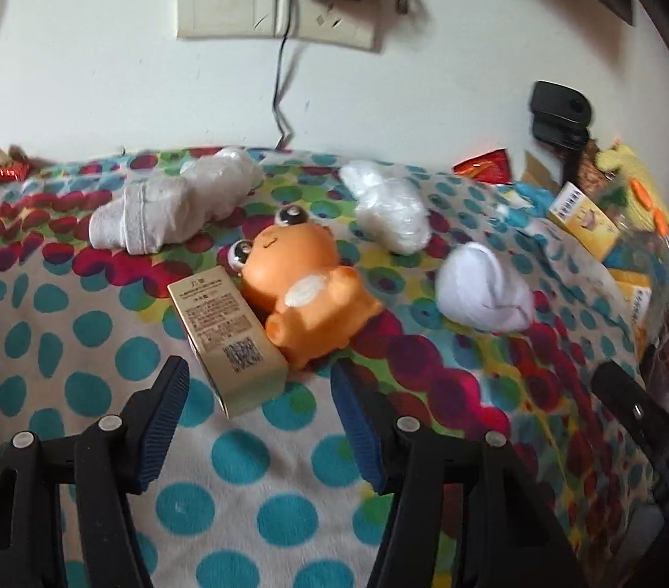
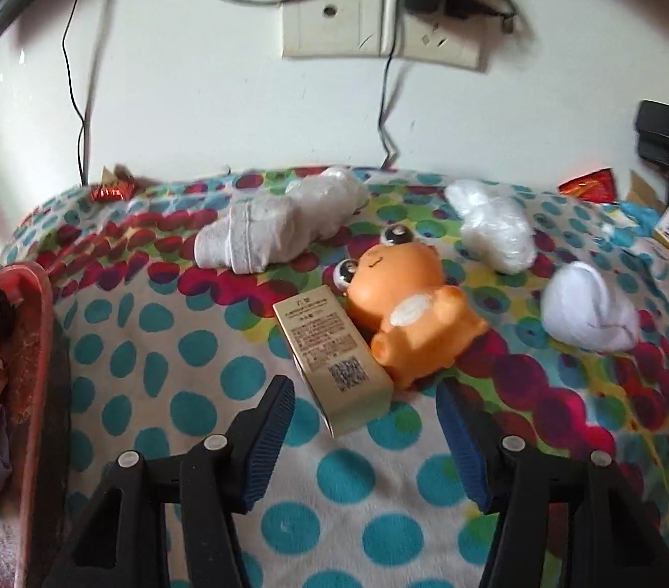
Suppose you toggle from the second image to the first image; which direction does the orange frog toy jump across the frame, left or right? left
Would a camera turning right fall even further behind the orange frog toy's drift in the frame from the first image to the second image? no
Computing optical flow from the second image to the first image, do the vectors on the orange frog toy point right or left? left
